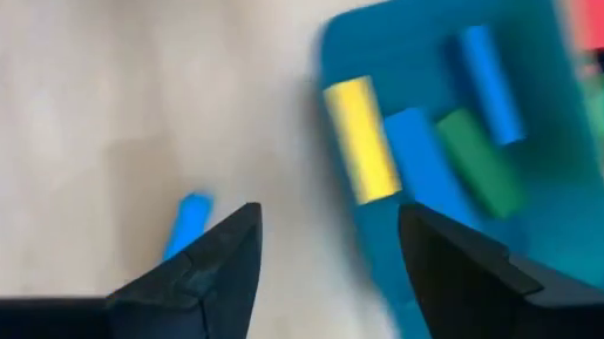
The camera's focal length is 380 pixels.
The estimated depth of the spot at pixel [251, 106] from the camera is 247 millimeters.
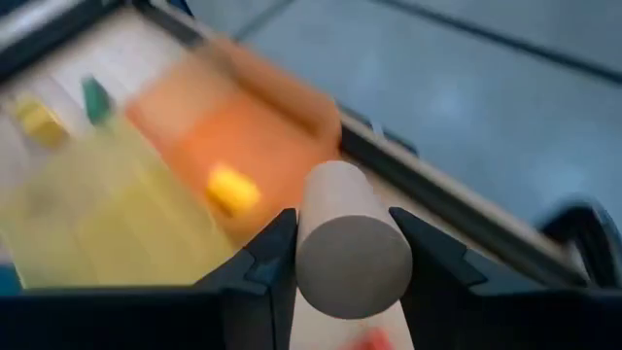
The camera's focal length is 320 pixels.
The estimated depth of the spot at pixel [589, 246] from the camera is 200 millimeters.
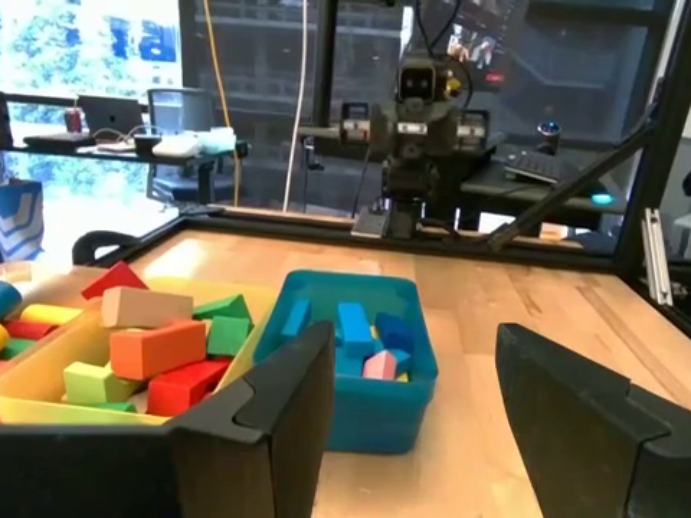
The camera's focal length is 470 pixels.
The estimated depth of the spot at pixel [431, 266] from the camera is 699 millimeters.
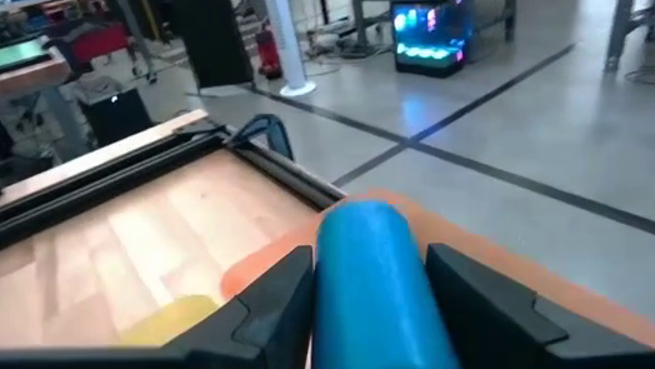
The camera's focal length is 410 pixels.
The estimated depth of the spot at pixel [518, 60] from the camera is 2858 millimeters.
